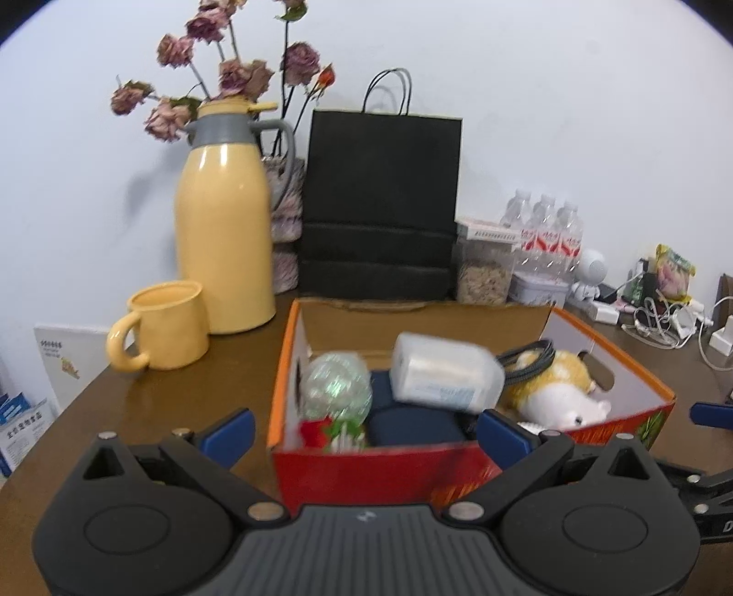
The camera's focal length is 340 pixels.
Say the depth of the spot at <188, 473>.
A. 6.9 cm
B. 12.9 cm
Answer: A
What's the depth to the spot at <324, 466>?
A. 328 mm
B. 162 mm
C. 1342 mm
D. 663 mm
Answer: B
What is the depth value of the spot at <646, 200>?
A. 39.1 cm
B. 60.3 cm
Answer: B
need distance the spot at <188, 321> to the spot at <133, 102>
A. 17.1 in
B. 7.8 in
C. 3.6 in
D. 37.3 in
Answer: A
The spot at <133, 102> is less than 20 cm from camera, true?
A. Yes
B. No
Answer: B
